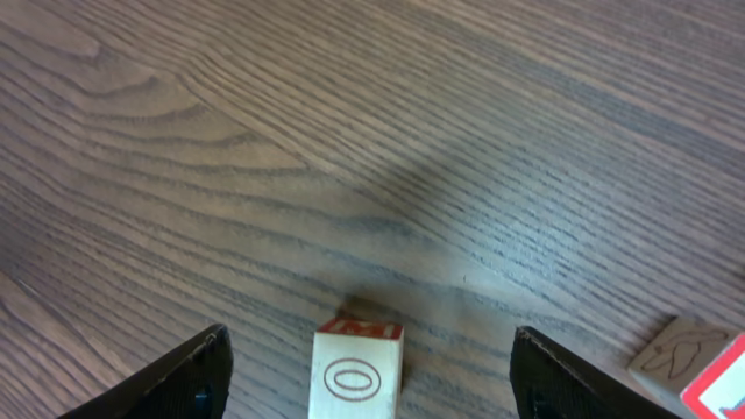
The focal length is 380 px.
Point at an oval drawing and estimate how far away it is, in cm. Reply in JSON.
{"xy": [350, 376], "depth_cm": 12.8}
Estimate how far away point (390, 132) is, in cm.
16.9
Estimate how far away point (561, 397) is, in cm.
7.1
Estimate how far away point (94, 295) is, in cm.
17.7
